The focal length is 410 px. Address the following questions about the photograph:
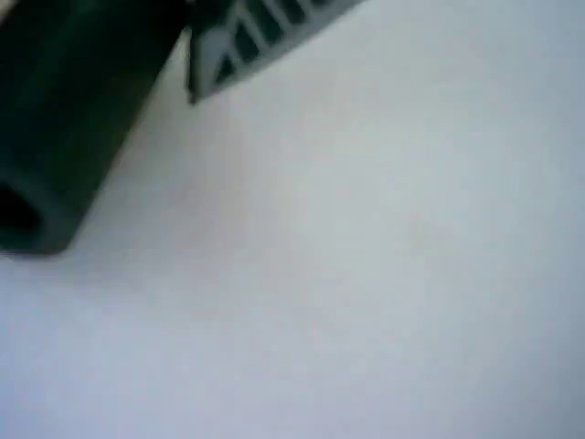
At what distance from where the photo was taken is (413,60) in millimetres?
115

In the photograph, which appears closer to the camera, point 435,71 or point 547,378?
point 435,71

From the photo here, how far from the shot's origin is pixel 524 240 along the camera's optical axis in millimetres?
138

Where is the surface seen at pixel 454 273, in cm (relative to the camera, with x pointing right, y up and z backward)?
(5.9, -2.1, -14.7)

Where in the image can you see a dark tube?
(55, 119)

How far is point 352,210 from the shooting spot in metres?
0.14

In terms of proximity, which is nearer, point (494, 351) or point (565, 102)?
point (565, 102)

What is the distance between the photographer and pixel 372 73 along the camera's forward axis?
11.7cm

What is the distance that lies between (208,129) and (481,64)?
80mm

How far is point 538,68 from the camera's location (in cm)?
11.3

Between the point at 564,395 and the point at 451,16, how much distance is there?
15.8 cm

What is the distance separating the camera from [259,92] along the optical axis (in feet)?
0.40

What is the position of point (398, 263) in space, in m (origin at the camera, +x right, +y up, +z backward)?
(0.039, -0.018, -0.147)

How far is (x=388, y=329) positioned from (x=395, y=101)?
88 millimetres

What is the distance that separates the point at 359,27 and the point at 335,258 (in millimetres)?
75

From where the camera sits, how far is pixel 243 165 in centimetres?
13.3

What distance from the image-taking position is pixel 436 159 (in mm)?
127
